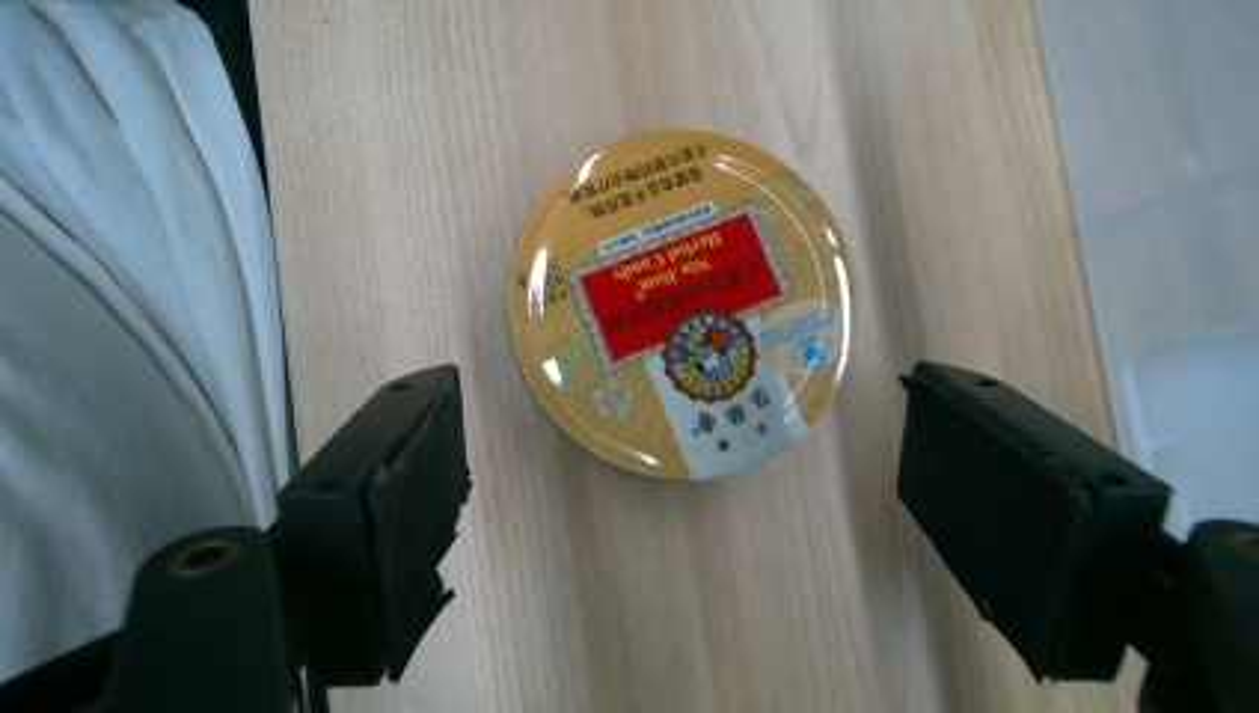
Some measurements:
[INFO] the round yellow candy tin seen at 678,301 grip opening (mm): 67
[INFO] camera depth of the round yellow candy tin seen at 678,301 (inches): 4.9
